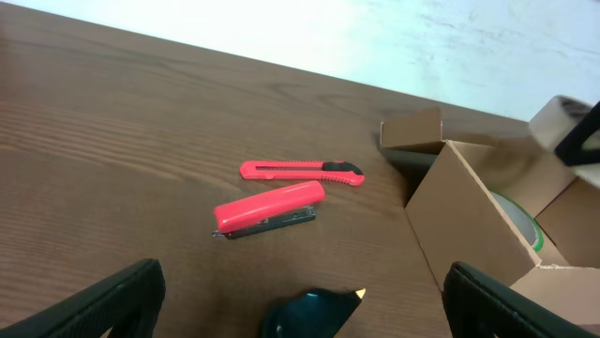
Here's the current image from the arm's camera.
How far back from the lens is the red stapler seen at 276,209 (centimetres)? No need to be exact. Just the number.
27
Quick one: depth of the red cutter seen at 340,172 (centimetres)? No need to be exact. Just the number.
36
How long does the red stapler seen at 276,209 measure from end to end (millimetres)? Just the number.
99
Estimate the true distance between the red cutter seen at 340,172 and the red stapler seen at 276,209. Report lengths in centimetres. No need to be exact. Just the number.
12
